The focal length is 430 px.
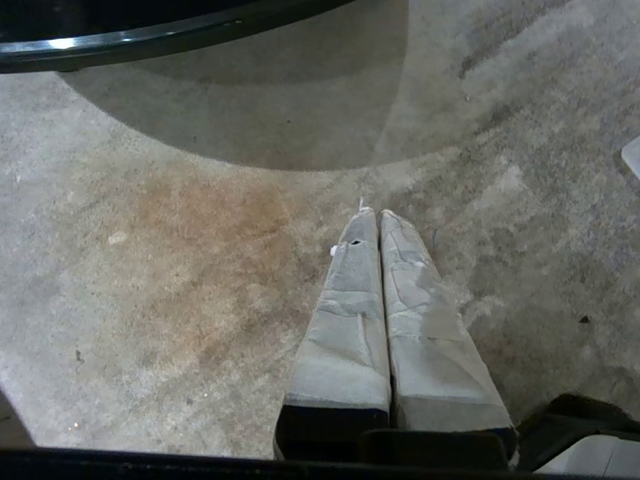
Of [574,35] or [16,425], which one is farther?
[574,35]

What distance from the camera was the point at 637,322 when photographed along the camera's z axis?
0.599m

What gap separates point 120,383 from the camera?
1.928 feet

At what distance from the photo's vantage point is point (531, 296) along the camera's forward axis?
1.987ft

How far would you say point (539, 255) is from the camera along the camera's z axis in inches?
24.23

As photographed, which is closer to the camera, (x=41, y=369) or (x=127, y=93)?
(x=41, y=369)

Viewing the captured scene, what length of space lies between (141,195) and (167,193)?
3.7cm

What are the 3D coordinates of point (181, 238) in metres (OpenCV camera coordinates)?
(-0.197, -0.002, 0.619)

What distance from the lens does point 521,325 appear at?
23.59 inches

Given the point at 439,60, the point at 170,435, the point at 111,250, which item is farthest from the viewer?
the point at 439,60

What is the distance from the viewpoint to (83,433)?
0.579m

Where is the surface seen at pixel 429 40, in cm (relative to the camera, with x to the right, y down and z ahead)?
(17.1, -31.4, 67.2)

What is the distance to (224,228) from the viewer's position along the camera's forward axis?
0.622 m

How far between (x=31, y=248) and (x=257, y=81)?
40.4cm

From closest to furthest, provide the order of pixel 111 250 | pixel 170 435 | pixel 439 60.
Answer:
pixel 170 435 → pixel 111 250 → pixel 439 60

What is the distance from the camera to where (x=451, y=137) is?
2.116ft

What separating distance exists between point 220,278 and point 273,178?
0.535ft

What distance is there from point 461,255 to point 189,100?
0.464 m

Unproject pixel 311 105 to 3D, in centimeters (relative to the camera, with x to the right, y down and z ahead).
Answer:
(-1.2, -20.4, 65.4)

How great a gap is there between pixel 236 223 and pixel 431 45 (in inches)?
16.15

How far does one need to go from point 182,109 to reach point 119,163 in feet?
0.399

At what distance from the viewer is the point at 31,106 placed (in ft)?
2.150
